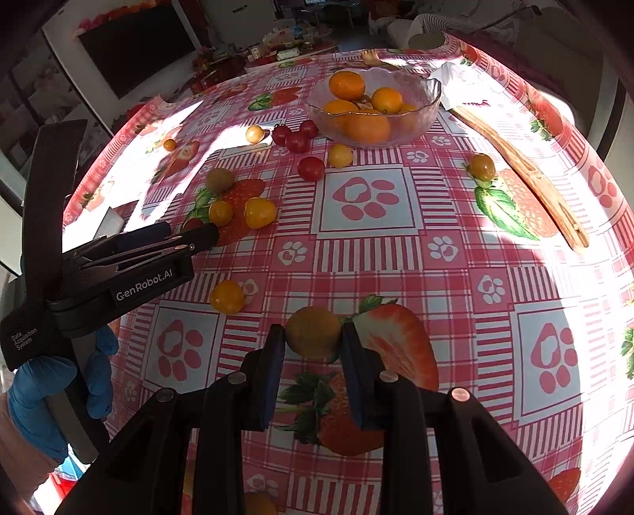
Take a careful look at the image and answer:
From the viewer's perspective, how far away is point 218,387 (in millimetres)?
67

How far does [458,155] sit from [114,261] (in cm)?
26.3

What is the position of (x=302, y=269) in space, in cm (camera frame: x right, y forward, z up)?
(-0.5, 15.3, 0.0)

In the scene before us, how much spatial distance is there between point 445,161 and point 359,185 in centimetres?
8.2

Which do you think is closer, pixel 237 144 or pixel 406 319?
pixel 406 319

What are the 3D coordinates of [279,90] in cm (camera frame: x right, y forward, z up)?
(-5.2, 32.6, 30.3)

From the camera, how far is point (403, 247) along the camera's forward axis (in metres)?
0.143

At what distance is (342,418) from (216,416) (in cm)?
7.6

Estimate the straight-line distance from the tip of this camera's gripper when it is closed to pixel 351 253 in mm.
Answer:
57

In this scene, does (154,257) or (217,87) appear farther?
(217,87)

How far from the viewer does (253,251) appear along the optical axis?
0.170m

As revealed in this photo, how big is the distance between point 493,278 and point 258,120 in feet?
1.044

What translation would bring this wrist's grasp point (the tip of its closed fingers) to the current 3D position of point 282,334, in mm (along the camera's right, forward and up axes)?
(-14, -19, 6)

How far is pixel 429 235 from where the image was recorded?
0.142m

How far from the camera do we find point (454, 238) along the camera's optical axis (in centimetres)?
13.6

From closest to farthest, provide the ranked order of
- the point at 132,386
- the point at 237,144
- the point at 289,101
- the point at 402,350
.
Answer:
1. the point at 402,350
2. the point at 132,386
3. the point at 237,144
4. the point at 289,101

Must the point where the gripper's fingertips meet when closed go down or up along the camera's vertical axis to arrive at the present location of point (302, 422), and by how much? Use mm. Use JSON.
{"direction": "down", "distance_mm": 43}

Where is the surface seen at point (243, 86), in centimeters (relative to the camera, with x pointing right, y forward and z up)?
(-14.5, 39.9, 39.6)

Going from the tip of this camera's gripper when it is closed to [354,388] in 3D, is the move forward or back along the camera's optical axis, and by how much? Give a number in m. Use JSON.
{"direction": "back", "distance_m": 0.053}

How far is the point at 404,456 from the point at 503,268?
13.3 cm

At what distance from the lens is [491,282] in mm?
117

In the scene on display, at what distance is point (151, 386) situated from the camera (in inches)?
5.45

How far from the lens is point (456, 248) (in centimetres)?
13.3

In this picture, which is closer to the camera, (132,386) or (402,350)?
(402,350)

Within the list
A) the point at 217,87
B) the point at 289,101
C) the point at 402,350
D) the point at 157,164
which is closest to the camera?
the point at 402,350

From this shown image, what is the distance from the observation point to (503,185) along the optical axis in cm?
14.4

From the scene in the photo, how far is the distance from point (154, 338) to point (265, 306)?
0.100 metres
